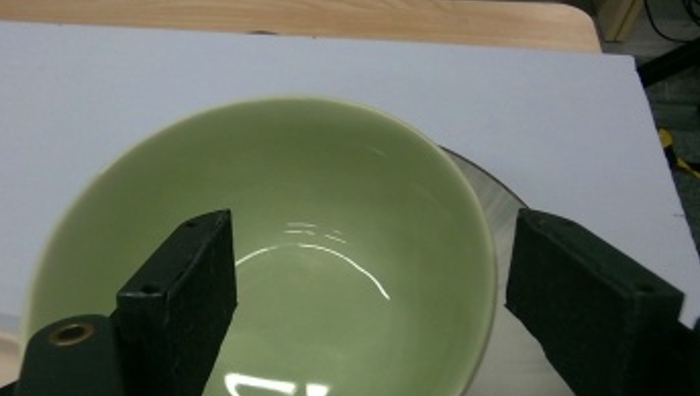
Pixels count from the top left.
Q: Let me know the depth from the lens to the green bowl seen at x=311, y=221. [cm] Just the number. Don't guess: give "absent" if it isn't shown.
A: 17.6
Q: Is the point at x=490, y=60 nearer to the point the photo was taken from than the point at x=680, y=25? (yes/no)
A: yes
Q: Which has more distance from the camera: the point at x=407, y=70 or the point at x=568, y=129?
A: point at x=407, y=70
